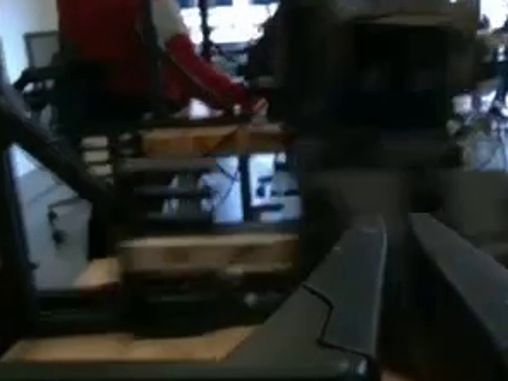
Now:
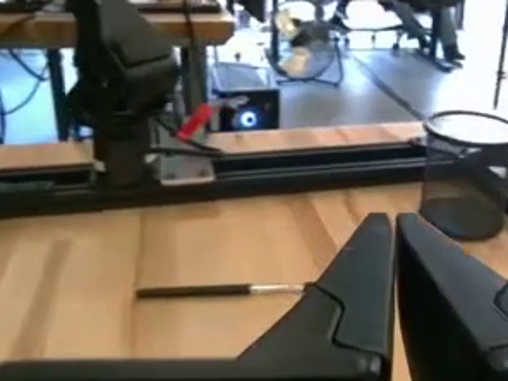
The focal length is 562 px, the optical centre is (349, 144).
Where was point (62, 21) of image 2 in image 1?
[266, 131]
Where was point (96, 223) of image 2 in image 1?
hidden
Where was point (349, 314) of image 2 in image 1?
on the gripper
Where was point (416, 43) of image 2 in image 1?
out of view
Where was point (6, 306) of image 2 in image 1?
out of view
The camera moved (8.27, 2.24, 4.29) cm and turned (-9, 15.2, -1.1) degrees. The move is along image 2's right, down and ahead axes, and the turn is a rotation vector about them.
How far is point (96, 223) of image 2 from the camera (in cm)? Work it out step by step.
Match in image 1: hidden, so can't triangulate
Estimated depth ≈ 50.3 cm
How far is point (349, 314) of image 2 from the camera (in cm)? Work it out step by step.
Match in image 1: it moves with the camera, so can't triangulate
Estimated depth ≈ 6.7 cm
